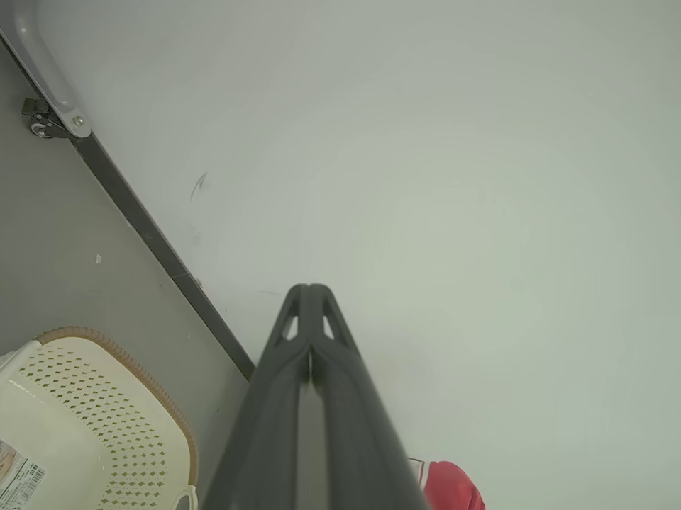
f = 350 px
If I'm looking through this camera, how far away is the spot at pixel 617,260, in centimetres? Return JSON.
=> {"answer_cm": 49.9}
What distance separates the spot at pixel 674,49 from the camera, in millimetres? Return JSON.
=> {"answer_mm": 348}
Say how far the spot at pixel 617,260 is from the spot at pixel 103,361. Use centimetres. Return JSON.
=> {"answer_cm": 68.7}
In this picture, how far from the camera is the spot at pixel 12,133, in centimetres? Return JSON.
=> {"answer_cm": 45.3}
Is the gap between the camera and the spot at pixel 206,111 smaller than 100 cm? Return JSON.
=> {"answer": true}
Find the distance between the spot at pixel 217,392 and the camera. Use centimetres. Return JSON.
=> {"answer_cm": 77.4}
